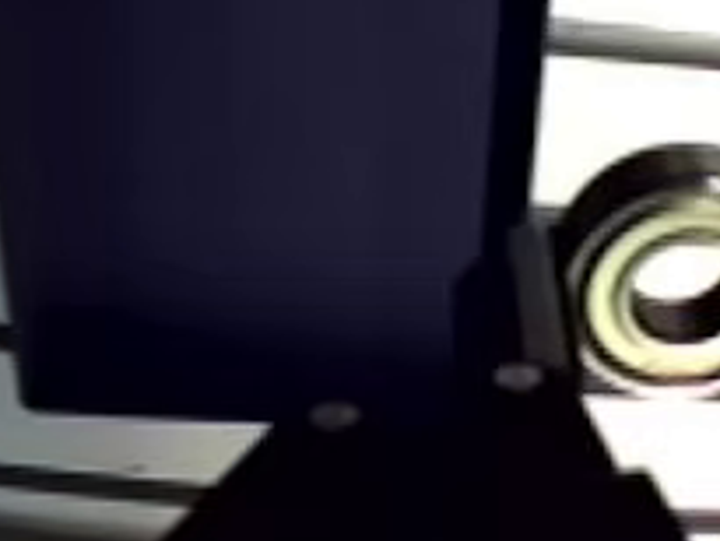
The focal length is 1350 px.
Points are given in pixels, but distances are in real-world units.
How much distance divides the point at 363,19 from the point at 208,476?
149mm

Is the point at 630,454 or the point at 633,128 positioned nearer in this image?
the point at 633,128

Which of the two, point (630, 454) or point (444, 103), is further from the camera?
point (630, 454)

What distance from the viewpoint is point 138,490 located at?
15.54 inches

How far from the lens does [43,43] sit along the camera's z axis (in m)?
0.315

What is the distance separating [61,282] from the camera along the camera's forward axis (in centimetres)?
34.6

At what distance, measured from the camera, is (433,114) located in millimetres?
324

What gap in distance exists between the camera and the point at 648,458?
38.5cm

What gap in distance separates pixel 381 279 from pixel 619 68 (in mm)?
81

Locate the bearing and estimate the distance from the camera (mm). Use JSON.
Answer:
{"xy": [690, 275], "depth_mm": 177}

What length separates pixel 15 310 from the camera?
32.6 centimetres

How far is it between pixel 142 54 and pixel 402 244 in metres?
0.081

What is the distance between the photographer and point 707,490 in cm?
39.2

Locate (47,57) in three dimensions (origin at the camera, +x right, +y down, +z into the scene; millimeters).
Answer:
(-76, -50, 317)

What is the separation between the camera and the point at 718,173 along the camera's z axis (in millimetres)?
168

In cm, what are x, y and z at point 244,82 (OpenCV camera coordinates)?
(-2.8, -4.5, 32.0)

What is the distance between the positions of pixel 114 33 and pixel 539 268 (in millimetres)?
180
